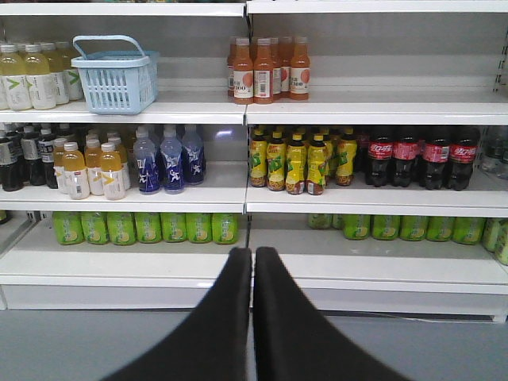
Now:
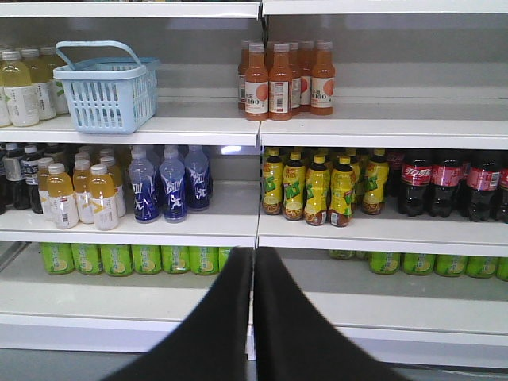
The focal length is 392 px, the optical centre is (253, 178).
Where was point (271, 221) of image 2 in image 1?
[257, 191]
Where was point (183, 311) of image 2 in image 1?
[182, 271]
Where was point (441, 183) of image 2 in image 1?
[401, 157]
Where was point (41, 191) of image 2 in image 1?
[57, 167]
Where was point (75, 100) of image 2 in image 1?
[89, 85]
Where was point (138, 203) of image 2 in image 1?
[142, 177]
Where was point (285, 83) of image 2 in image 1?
[267, 72]
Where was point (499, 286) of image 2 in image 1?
[455, 247]
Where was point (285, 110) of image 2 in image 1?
[267, 95]
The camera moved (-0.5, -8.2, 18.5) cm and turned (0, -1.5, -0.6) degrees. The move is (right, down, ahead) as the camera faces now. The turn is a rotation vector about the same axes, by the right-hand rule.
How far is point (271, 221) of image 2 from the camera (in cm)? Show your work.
Match in image 1: (257, 191)
Lens distortion: small
With the camera's turn undone = (257, 191) rotated by (0, 1.5, 0.6) degrees = (267, 191)
Shift in y = 191 - 221 = -30 px
Pixels from centre = 191 - 178 = 13 px
Depth = (focal length * move down - pixels from centre * move ahead) / shift = (392 * (-8.2) - 13 * 18.5) / (-30) = (-3214.4 - 240.5) / (-30) = -3454.9 / (-30) = 115.2 cm
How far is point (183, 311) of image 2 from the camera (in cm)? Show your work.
Match in image 1: (182, 271)
Lens distortion: small
With the camera's turn undone = (182, 271) rotated by (0, 1.5, 0.6) degrees = (192, 270)
Shift in y = 270 - 311 = -41 px
Pixels from centre = 270 - 178 = 92 px
Depth = (focal length * move down - pixels from centre * move ahead) / shift = (392 * (-8.2) - 92 * 18.5) / (-41) = (-3214.4 - 1702) / (-41) = -4916.4 / (-41) = 119.9 cm
